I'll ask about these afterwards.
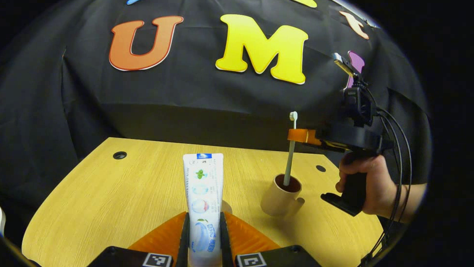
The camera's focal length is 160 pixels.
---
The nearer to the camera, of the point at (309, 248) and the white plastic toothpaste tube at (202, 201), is the white plastic toothpaste tube at (202, 201).
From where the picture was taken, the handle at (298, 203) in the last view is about 10.0 inches away.
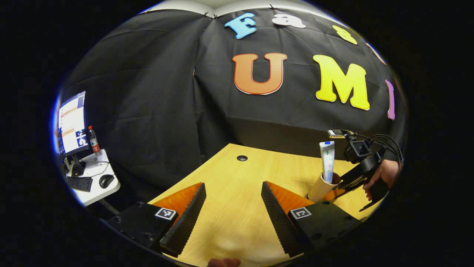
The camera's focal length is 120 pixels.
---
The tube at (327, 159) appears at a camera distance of 9.1 inches.
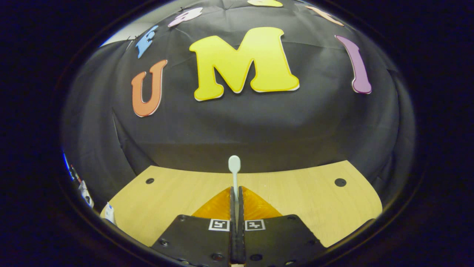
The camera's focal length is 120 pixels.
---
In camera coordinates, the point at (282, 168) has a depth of 17.1 inches.
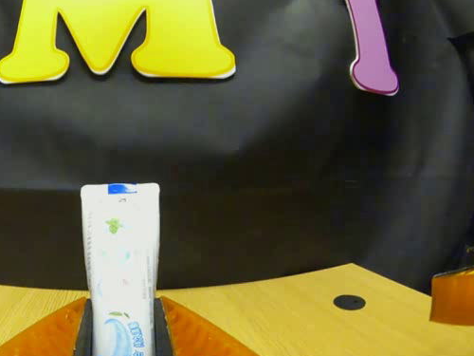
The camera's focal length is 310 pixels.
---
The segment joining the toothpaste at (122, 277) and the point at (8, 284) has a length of 11.3 inches.
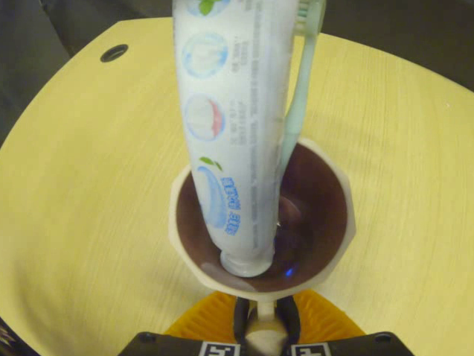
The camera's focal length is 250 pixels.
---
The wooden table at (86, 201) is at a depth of 8.7 inches.
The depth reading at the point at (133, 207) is 8.4 inches.
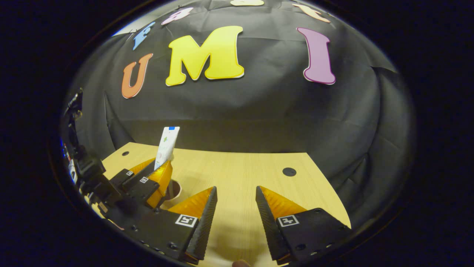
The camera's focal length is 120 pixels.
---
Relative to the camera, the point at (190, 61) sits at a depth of 13.7 inches.
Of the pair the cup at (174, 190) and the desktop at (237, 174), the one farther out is the desktop.
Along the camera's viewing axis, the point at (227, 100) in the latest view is 16.0 inches out.
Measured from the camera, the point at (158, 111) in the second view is 19.5 inches away.
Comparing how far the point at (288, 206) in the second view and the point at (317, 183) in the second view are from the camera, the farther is the point at (317, 183) in the second view.
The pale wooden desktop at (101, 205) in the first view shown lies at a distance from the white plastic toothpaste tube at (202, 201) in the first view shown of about 11.4 inches.
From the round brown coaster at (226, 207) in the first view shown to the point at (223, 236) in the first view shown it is 9.5 inches.
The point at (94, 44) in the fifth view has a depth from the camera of 14.8 inches.
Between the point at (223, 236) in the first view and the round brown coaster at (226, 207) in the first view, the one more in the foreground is the point at (223, 236) in the first view.
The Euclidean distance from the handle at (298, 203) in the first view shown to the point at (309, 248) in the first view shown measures 5.5 inches.
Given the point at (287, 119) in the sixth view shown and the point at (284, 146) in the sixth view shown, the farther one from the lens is the point at (284, 146) in the sixth view shown.
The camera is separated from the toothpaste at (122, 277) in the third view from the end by 4.8 inches.
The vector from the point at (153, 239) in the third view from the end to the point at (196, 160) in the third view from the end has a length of 8.8 inches.
